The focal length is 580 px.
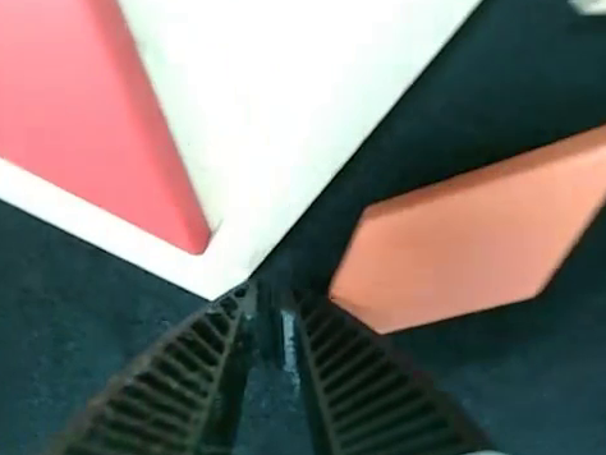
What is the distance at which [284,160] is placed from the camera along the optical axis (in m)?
0.11

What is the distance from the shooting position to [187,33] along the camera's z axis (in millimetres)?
96

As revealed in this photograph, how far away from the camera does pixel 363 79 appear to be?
0.321 ft

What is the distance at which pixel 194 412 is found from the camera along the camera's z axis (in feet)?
0.31

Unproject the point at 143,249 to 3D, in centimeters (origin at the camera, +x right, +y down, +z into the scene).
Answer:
(-3.5, 0.5, 12.8)

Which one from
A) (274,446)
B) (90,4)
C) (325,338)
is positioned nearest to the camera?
(90,4)

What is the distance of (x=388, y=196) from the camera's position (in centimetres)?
11.4

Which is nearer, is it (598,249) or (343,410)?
(343,410)

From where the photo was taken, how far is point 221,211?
0.12 metres

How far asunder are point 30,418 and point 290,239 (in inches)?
4.48

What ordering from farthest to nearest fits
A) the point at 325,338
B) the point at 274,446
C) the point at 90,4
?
the point at 274,446 > the point at 325,338 > the point at 90,4

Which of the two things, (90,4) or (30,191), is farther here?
(30,191)

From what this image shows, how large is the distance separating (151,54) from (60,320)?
81 millimetres

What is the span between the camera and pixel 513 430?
0.513 ft

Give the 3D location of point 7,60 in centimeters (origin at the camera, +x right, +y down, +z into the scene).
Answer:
(-4.8, -2.7, 9.5)

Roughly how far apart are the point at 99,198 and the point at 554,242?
8.6cm

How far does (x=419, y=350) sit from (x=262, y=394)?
0.152 feet

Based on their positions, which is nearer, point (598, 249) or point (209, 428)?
point (209, 428)

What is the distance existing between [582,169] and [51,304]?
122 millimetres

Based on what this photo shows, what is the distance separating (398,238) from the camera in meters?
0.11

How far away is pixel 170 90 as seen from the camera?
0.10 metres

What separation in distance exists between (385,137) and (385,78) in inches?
0.47

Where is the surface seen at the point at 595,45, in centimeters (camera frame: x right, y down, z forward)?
(4.6, -2.9, 9.2)
